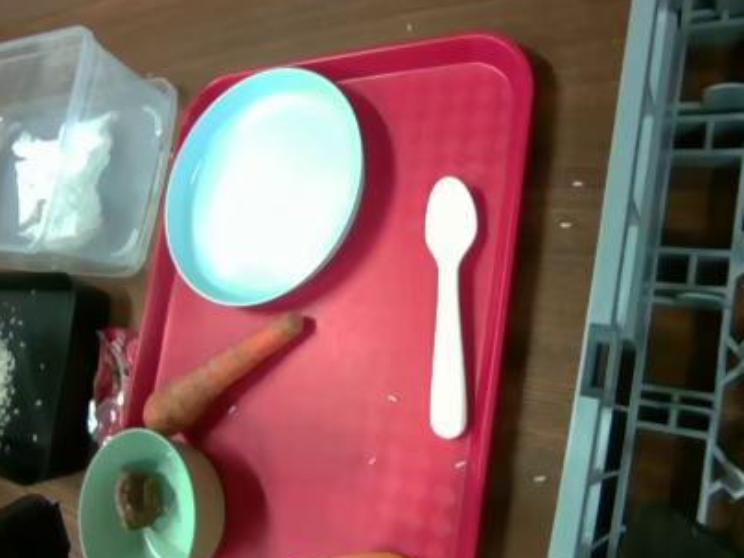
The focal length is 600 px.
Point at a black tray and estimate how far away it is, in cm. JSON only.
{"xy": [41, 308], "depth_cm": 59.0}
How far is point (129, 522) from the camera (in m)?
0.44
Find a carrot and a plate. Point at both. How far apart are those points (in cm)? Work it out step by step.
Carrot: at (175, 404), depth ≈ 43.2 cm
Plate: at (266, 177), depth ≈ 46.5 cm
Gap in the image plane ≈ 18.2 cm
Depth gap = 46.5 − 43.2 = 3.3 cm
Straight-line distance = √(gap in the image plane² + depth gap²) = √(18.2² + 3.3²) = 18.5 cm
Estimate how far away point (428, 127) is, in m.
0.40
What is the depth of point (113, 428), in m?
0.49
